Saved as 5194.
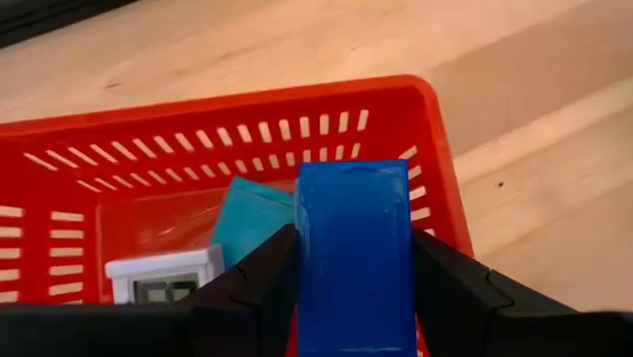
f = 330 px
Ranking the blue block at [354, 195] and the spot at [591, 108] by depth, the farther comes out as the spot at [591, 108].
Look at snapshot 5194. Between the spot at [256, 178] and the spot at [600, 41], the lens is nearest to the spot at [256, 178].
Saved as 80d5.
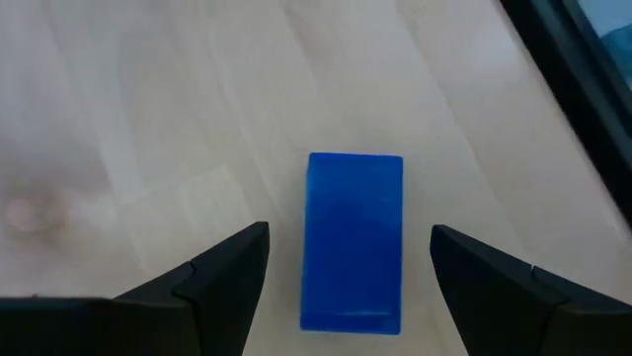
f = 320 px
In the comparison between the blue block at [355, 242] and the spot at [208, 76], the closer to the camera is the blue block at [355, 242].
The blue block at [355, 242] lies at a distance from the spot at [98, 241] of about 0.101 m.
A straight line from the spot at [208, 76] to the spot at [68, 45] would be 0.062 m long.
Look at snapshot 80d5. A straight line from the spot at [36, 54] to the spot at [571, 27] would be 0.237 m long.
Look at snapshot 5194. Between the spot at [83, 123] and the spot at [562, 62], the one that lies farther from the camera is the spot at [562, 62].
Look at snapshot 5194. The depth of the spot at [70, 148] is 0.108 m.
